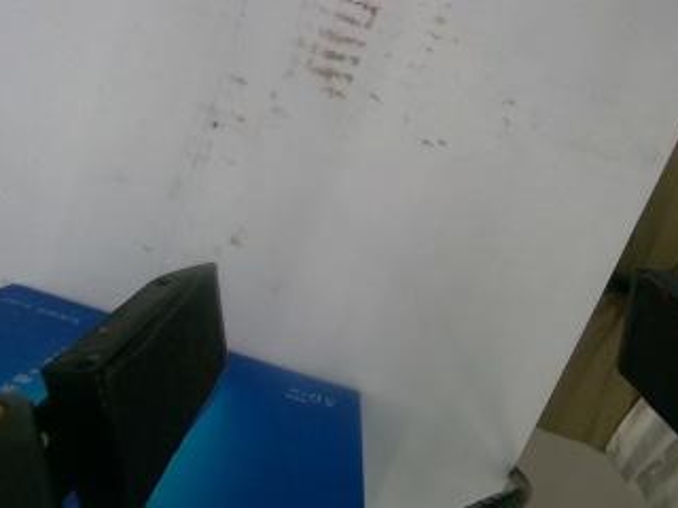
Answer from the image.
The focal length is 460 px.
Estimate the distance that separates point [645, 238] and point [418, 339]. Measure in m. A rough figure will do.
about 0.30 m

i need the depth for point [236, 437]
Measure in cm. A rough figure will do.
about 24 cm

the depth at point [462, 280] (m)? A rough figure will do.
about 0.32 m

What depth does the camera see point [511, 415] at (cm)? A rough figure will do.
about 34 cm

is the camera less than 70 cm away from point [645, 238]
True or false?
true

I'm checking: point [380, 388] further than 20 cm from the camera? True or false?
true

